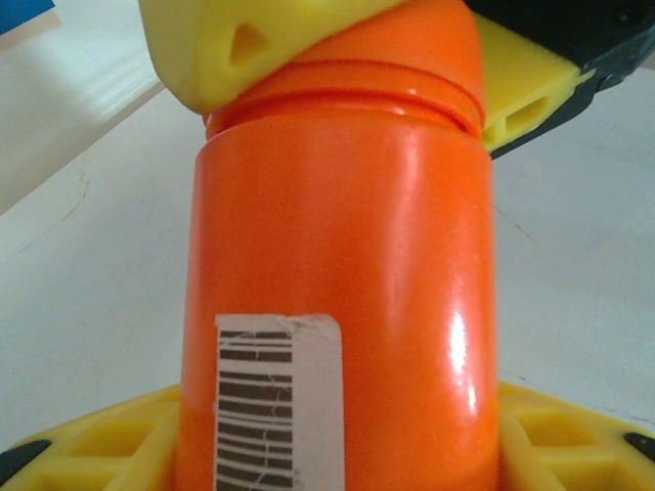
Q1. Estimate how far from the lens pixel (601, 152) is. (Unit: cm) Roughly is fine.
A1. 41 centimeters.

Q2. Estimate depth: pixel (127, 423). (Unit: cm) Roughly is fine.
A2. 7 centimeters.

Q3. If I drew a straight line from pixel (127, 423) to pixel (557, 18), how long would it be (cm)? Roughly is fine.
A3. 12 centimeters.

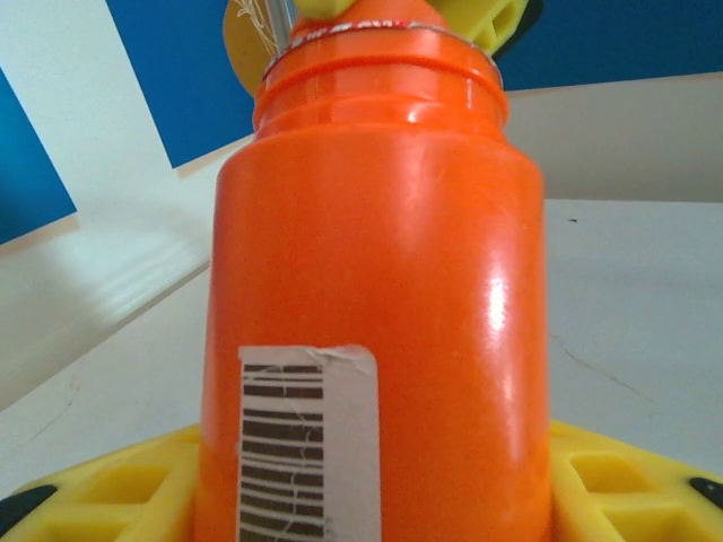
Q4. Estimate how far from the lens pixel (508, 17) is. (Unit: cm) Roughly is fine.
A4. 15 centimeters.

Q5. Estimate depth: pixel (624, 164). (Unit: cm) Roughly is fine.
A5. 56 centimeters.

Q6. If I drew a straight line from pixel (632, 419) to pixel (54, 211), how long would it be (cm)? Roughly is fine.
A6. 52 centimeters.

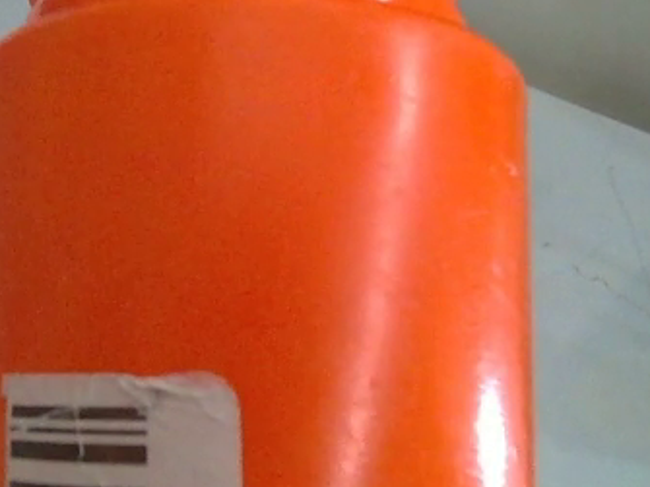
Q7. Estimate how far from the lens pixel (47, 233) is. (Unit: cm) Roughly is fine.
A7. 6 centimeters.

Q8. Estimate depth: pixel (519, 185). (Unit: cm) Roughly is fine.
A8. 7 centimeters.

Q9. If I drew a straight line from pixel (519, 185) to pixel (47, 233), how long would it be (cm)? Roughly is fine.
A9. 4 centimeters.

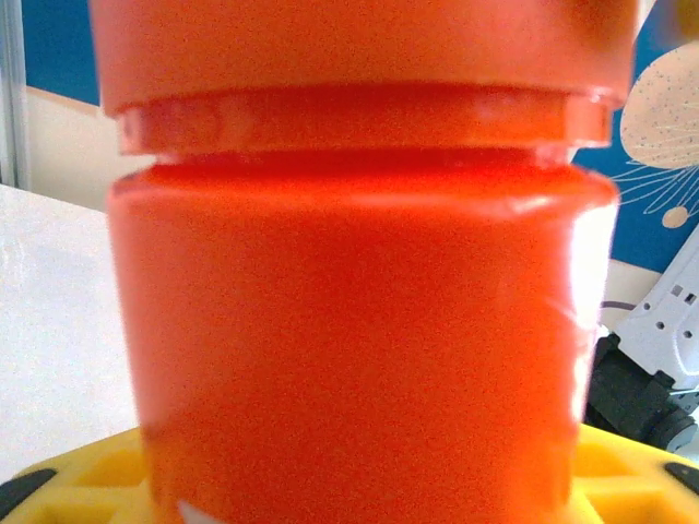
Q10. Estimate how far from the lens pixel (44, 473) is. (Unit: cm) Roughly is fine.
A10. 6 centimeters.

Q11. Estimate depth: pixel (132, 468). (Unit: cm) Roughly is fine.
A11. 7 centimeters.

Q12. If I drew a straight line from pixel (52, 143) to pixel (292, 175), how long would it be (cm)? Roughly is fine.
A12. 72 centimeters.

